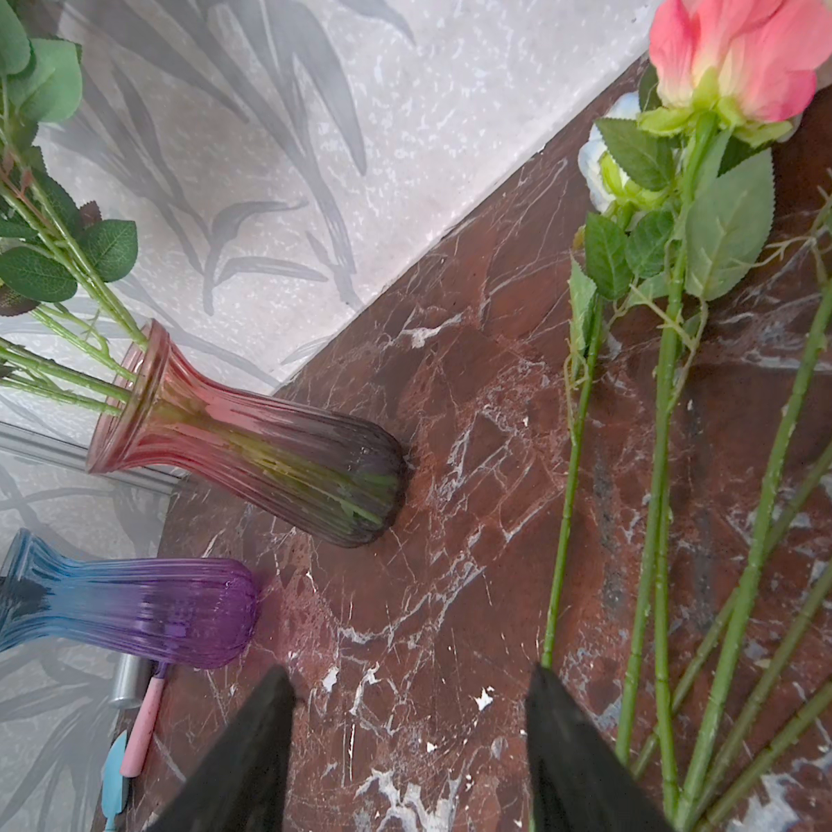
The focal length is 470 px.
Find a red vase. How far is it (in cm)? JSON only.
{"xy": [310, 463], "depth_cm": 35.3}
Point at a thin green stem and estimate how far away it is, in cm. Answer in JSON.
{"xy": [596, 336], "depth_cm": 28.8}
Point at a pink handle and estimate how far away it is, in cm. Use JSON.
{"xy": [143, 729], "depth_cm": 59.5}
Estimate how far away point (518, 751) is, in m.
0.255
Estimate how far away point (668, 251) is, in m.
0.254
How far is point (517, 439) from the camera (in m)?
0.329
